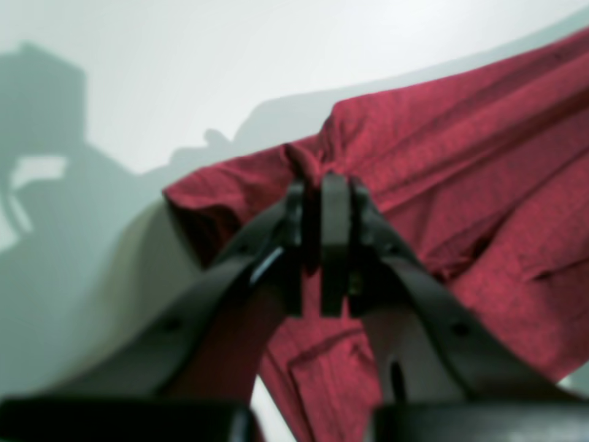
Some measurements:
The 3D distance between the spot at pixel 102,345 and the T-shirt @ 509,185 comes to 0.254m.
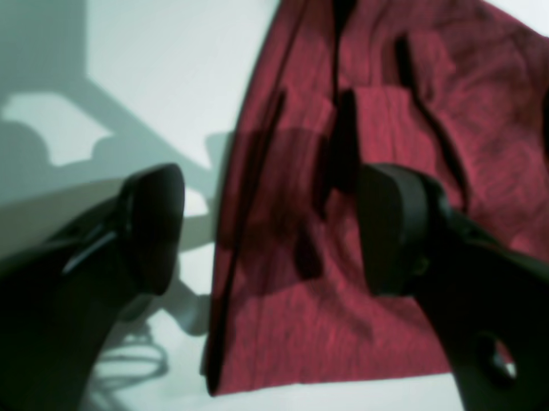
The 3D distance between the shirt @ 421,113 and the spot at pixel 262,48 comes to 0.086m.
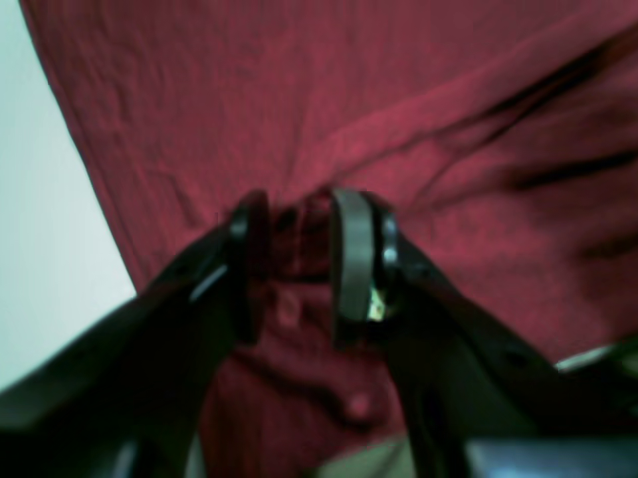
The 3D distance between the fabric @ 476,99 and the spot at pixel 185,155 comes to 0.157m.
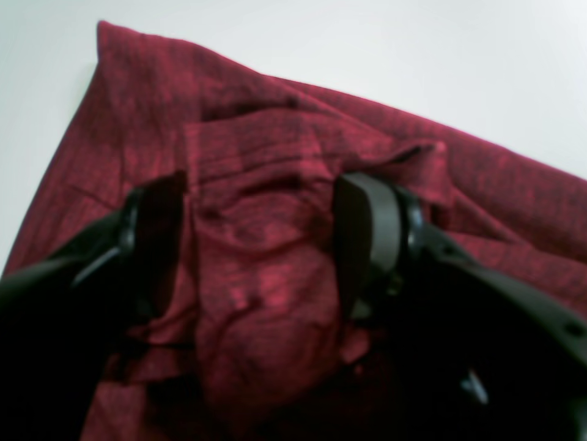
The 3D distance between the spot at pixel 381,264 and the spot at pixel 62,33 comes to 0.146m.
